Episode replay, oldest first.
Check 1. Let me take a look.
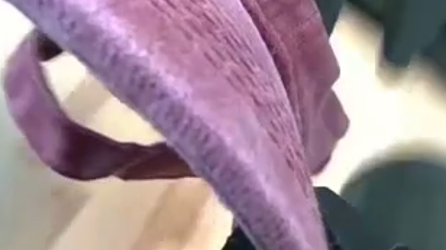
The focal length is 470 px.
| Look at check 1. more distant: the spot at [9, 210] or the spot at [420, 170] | spot at [420, 170] |
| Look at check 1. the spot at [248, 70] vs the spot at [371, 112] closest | spot at [248, 70] |
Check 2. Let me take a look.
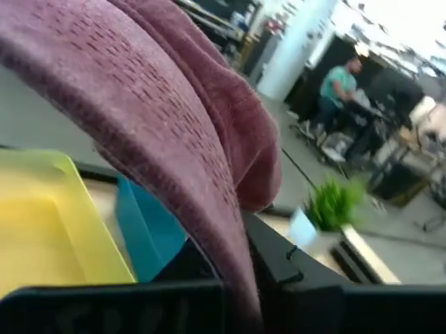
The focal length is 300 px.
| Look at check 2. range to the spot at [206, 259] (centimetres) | 6.6 |
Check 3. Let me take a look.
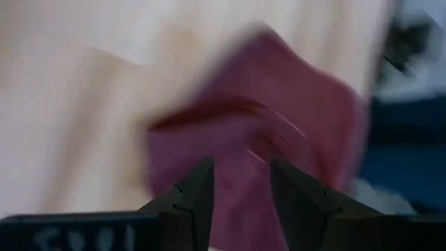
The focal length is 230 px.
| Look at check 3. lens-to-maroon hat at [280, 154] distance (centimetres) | 24.3 |
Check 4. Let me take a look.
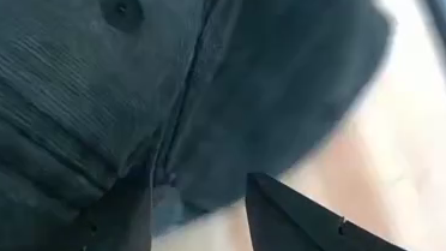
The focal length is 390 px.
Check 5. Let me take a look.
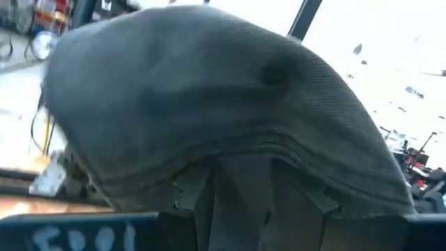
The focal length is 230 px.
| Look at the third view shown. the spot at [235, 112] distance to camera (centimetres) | 22.7 |
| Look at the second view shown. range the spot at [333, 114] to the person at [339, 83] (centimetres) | 38.5 |
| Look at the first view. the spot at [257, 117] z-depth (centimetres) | 7.3 |
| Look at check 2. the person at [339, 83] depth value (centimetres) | 385.0 |
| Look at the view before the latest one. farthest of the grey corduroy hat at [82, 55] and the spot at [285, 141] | spot at [285, 141] |
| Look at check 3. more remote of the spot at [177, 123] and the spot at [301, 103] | spot at [301, 103] |
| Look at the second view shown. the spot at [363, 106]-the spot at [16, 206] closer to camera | spot at [16, 206] |
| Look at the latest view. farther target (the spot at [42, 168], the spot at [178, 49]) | spot at [42, 168] |
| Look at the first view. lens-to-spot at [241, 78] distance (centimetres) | 7.4 |
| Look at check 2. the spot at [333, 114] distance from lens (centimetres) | 398.0 |
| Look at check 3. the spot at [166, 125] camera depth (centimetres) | 20.8 |
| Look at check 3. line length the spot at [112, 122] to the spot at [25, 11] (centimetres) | 10.2 |
